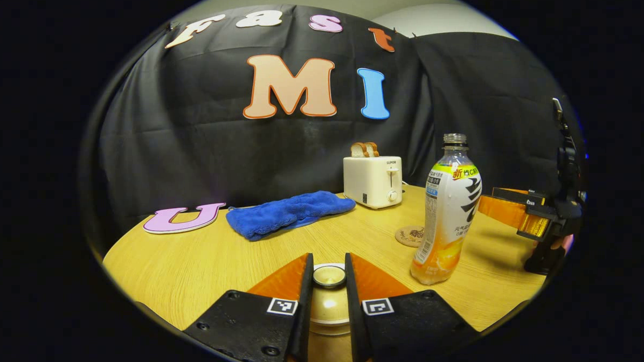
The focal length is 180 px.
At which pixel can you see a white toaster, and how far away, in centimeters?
(373,181), 50.2 centimeters

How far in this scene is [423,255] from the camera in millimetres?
156

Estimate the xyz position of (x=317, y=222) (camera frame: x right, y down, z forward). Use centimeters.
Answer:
(-1.2, 12.0, 43.0)

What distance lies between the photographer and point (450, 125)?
0.820 metres

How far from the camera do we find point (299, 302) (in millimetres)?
71

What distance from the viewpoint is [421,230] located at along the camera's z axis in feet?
1.040

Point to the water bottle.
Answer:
(447,209)

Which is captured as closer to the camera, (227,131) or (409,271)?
(409,271)

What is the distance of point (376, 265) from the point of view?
0.736 feet

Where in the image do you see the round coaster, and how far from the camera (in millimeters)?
[408,235], 304 millimeters

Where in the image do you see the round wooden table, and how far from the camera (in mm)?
(201, 258), 227 mm

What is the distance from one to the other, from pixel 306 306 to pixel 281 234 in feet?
1.004

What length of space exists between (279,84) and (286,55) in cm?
17.9

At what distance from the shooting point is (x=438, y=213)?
140mm

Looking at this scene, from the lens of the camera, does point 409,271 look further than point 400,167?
No

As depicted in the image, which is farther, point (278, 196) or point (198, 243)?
point (278, 196)

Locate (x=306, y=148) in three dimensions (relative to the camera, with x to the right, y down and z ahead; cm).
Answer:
(-6.0, -14.4, 66.7)

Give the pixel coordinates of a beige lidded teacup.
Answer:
(327,312)

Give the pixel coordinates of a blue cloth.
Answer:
(287, 212)

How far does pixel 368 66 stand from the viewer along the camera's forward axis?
27.14 inches

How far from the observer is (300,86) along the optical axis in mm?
585

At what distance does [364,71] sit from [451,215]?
86.9 centimetres

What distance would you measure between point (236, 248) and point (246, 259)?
0.174 feet
